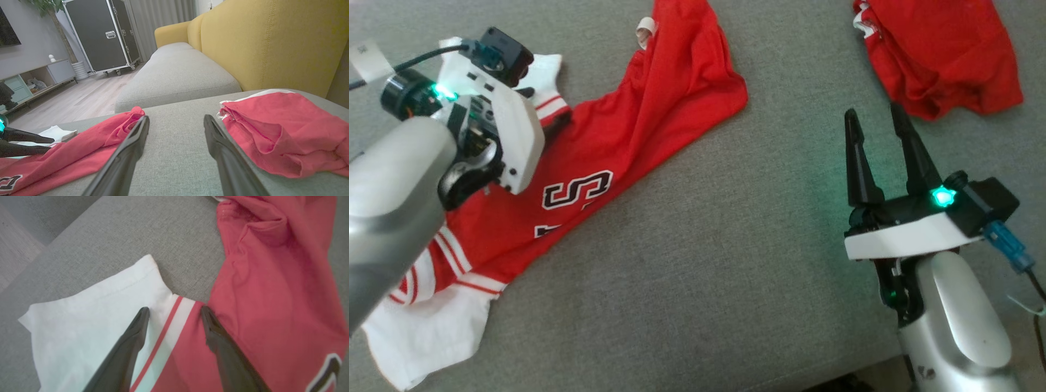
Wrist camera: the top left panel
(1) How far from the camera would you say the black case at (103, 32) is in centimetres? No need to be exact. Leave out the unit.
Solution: 215
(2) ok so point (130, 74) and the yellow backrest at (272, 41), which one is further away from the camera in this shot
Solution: point (130, 74)
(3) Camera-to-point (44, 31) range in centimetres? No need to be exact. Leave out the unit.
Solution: 235
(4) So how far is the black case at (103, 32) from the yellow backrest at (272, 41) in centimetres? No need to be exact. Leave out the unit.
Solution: 250
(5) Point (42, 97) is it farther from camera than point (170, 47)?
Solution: yes
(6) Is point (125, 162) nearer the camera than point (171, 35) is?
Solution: yes
